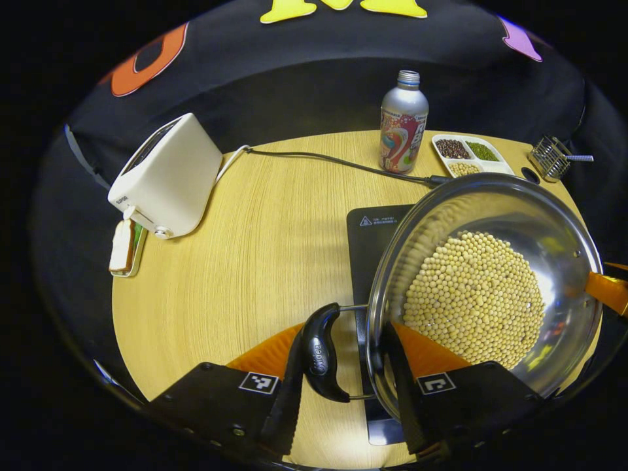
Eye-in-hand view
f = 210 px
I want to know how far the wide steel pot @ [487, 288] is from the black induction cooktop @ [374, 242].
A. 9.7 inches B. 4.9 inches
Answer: B
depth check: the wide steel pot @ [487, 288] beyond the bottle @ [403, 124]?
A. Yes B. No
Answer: B
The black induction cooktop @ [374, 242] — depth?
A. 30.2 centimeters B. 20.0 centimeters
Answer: B
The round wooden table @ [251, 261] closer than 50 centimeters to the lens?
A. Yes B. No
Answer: A
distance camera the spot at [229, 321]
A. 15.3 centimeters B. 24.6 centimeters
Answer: B
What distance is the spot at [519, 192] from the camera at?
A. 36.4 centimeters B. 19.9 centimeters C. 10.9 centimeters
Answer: C
